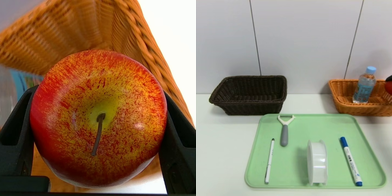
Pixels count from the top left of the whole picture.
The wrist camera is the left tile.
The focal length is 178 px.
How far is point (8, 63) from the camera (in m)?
0.247
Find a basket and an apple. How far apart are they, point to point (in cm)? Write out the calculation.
Basket: pixel (70, 35), depth ≈ 23.2 cm
Apple: pixel (98, 116), depth ≈ 8.6 cm
Gap in the image plane ≈ 9.5 cm
Depth gap = 23.2 - 8.6 = 14.6 cm
Straight-line distance = √(gap in the image plane² + depth gap²) = √(9.5² + 14.6²) = 17.4 cm
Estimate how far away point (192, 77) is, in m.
0.229
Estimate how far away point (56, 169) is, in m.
0.093
